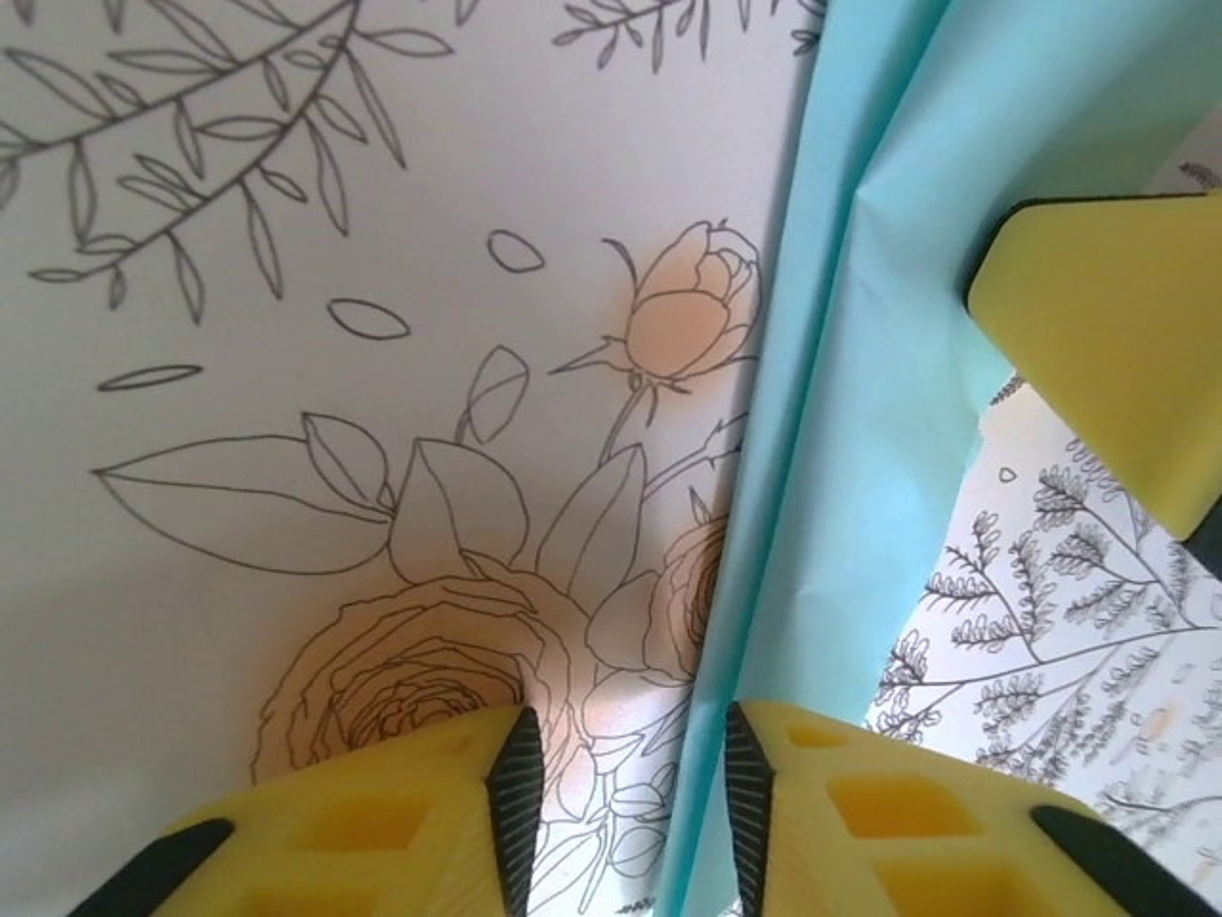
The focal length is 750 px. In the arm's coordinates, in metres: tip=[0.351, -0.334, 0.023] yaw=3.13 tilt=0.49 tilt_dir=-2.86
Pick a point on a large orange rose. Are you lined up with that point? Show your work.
Large orange rose: at (434, 650)
Where the gripper would land: (612, 708)
Offset right in the picture: about -0.022 m
Offset up in the picture: about 0.016 m
Picture right, in the arm's axes = (cos(yaw), sin(yaw)) = (cos(3.13), sin(3.13)) = (-1.000, 0.012)
Picture up, in the arm's axes = (-sin(yaw), cos(yaw)) = (-0.012, -1.000)
Move = offset right * picture right + offset up * picture up = -0.022 * (-1.000, 0.012) + 0.016 * (-0.012, -1.000) = (0.022, -0.016) m
Target = tip + move = (0.351, -0.334) + (0.022, -0.016) = (0.373, -0.350) m
Distance to move = sqrt(0.022^2 + (-0.016)^2) = 0.027 m
Lined up (within 0.02 m)? 0.027 >= 0.02, so no
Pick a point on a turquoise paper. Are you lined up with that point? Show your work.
Turquoise paper: at (951, 109)
Where the gripper would land: (612, 708)
Offset right in the picture: about 0.040 m
Offset up in the picture: about 0.072 m
Picture right, in the arm's axes = (cos(yaw), sin(yaw)) = (cos(3.13), sin(3.13)) = (-1.000, 0.012)
Picture up, in the arm's axes = (-sin(yaw), cos(yaw)) = (-0.012, -1.000)
Move = offset right * picture right + offset up * picture up = 0.040 * (-1.000, 0.012) + 0.072 * (-0.012, -1.000) = (-0.041, -0.072) m
Target = tip + move = (0.351, -0.334) + (-0.041, -0.072) = (0.310, -0.406) m
Distance to move = sqrt((-0.041)^2 + (-0.072)^2) = 0.083 m
Lined up (within 0.02 m)? 0.083 >= 0.02, so no
